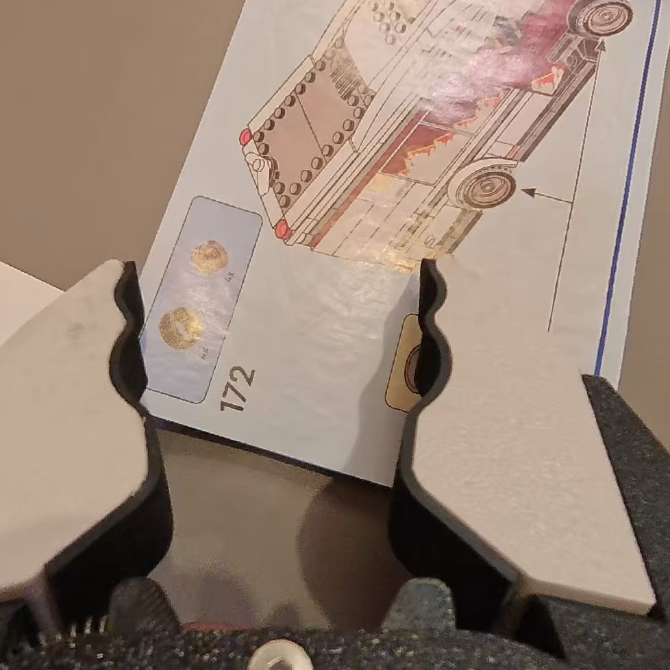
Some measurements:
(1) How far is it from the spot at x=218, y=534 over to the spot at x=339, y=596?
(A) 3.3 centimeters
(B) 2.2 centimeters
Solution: (A) 3.3 centimeters
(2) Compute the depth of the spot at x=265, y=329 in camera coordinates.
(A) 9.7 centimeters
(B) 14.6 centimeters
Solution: (B) 14.6 centimeters
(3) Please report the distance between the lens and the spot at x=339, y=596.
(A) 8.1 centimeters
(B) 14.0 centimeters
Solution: (B) 14.0 centimeters
